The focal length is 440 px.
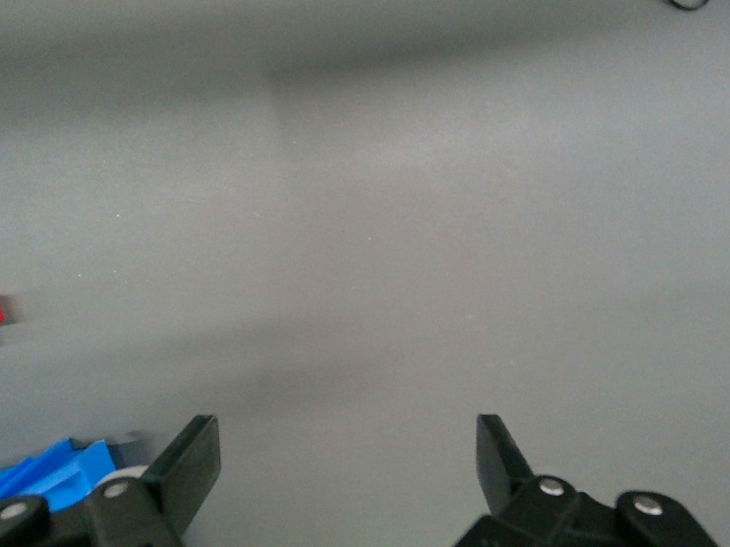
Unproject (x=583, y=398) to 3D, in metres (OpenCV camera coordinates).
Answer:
(0.295, 0.169, 0.600)

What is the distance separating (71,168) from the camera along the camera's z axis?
20.73 inches

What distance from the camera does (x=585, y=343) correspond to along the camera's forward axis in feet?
1.92

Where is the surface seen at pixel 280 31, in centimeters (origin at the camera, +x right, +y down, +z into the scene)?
(-10.1, -28.2, 50.5)

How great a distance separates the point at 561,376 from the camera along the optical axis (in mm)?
594

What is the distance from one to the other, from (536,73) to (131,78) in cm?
47.6

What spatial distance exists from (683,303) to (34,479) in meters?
0.84

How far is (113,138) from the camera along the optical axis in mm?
521

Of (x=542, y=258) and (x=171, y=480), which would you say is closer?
(x=171, y=480)

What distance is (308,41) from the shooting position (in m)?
0.51

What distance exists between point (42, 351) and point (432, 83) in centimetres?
59.8

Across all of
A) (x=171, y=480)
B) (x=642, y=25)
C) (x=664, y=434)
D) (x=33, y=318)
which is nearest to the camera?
(x=171, y=480)

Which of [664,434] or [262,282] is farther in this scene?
[664,434]

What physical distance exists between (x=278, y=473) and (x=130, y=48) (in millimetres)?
567

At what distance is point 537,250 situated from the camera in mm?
561

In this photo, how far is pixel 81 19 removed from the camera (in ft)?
1.63

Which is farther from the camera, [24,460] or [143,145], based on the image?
[24,460]

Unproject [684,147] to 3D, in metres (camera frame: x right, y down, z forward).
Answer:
(0.393, -0.159, 0.542)

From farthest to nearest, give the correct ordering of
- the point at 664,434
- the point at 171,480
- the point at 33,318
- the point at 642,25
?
the point at 664,434 → the point at 33,318 → the point at 642,25 → the point at 171,480

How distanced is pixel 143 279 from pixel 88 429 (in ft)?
0.74

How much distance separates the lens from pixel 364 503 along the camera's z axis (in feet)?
2.04

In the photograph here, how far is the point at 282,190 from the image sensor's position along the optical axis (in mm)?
538

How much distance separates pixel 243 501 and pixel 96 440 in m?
0.22
